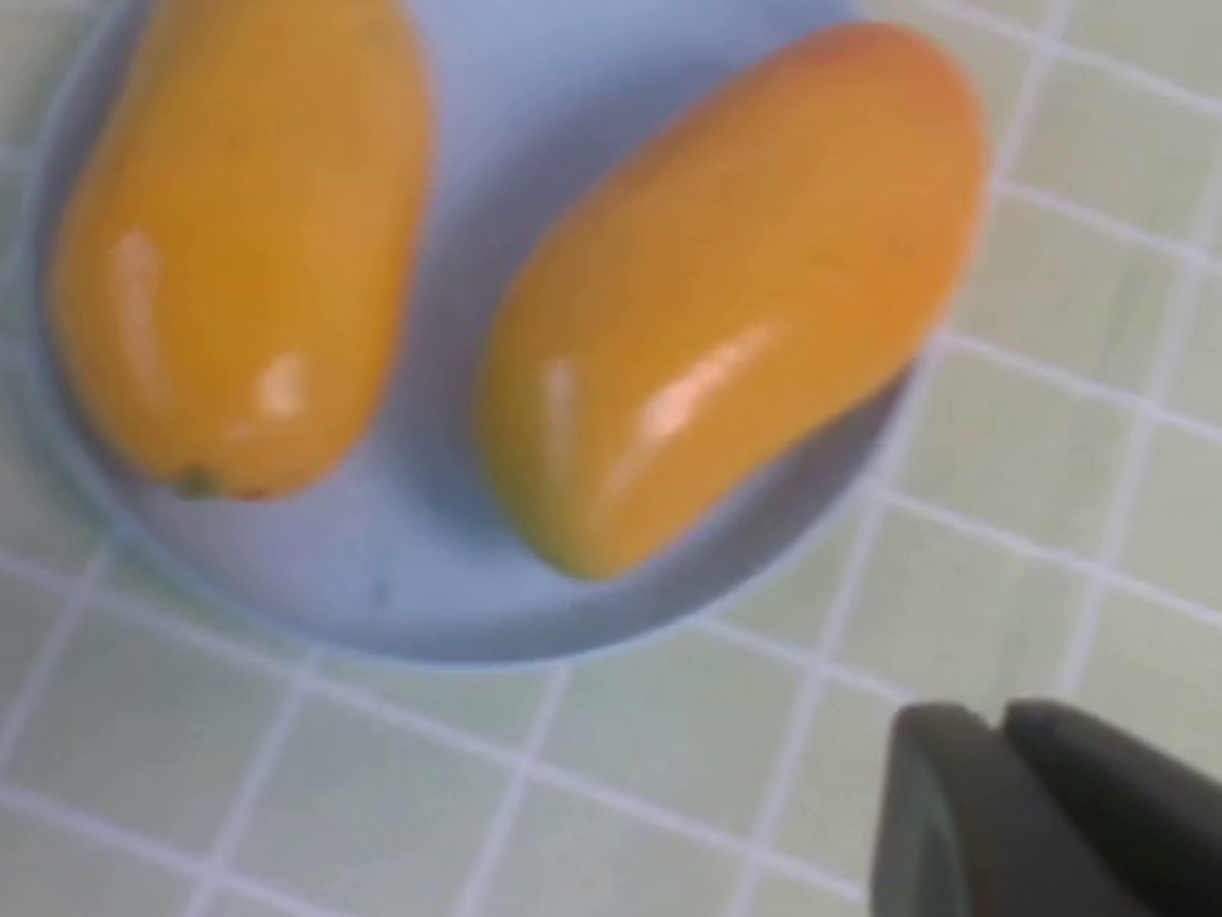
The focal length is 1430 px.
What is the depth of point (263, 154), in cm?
26.6
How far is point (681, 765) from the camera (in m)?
0.29
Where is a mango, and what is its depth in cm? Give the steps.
Position in the image: (239, 213)
Edge pixels: (82, 177), (416, 258)
Size in pixels = sqrt((416 - 82)^2 + (258 - 177)^2) = 344 px
Physical size: about 6.5 cm
Depth = focal length * physical size / size in pixels = 1430 * 6.5 / 344 = 27.0 cm
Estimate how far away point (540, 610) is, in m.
0.29
